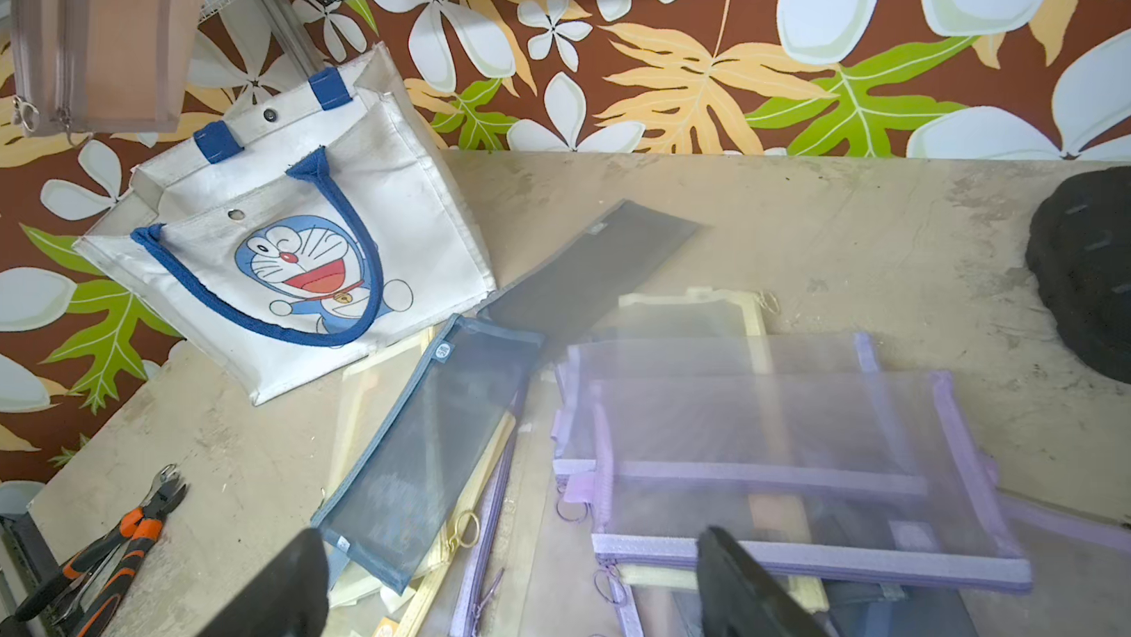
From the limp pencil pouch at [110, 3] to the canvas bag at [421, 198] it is 25.3 cm.
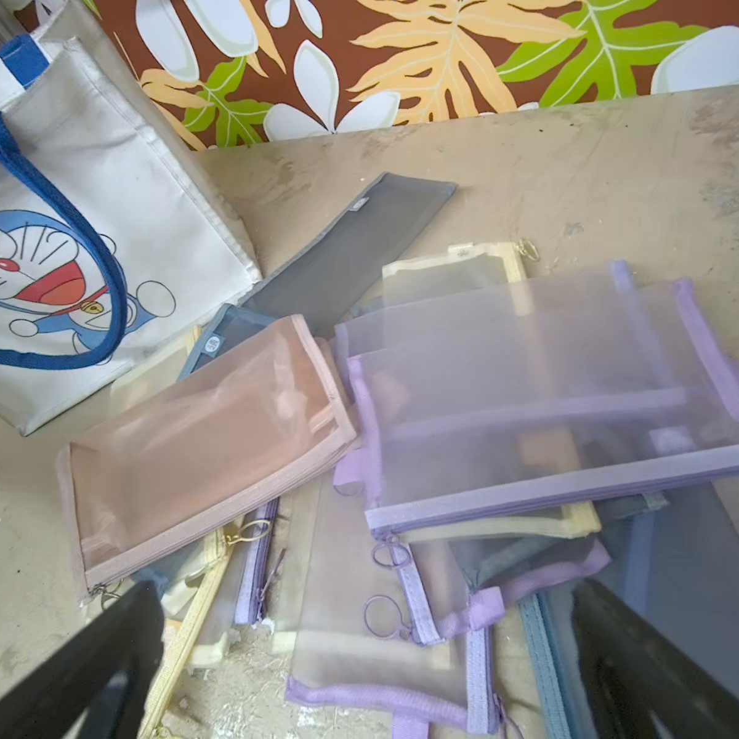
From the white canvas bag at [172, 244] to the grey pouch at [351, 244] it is 17.8 cm.
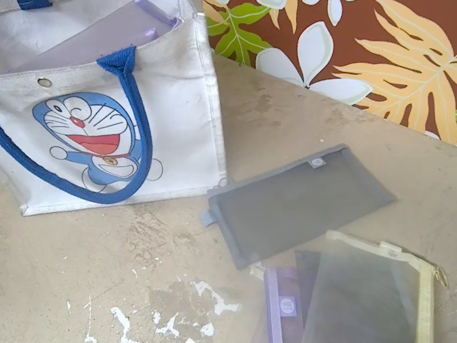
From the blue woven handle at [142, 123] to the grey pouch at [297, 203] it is 23.5 cm.
